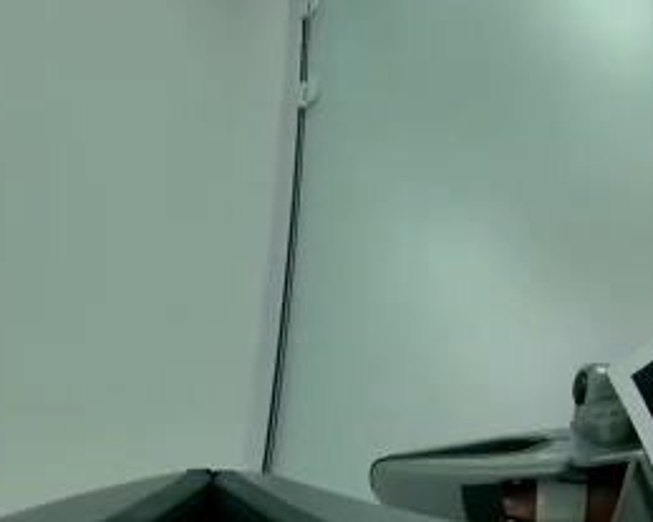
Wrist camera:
how far is it the spot at pixel (170, 417) to the door @ (535, 215)
=> approx. 83.8 cm
From where this photo was taken, how far away is the door @ (535, 215)?
=> approx. 70.1 cm
What's the z-distance of the spot at pixel (165, 31) from the camera?
=> approx. 85.2 cm
Which sits closer to the camera, the spot at pixel (162, 218) or the spot at pixel (59, 306), in this frame?
=> the spot at pixel (59, 306)
Which object lies further away from the lens, the spot at pixel (200, 122) or the spot at pixel (170, 417)?
=> the spot at pixel (200, 122)
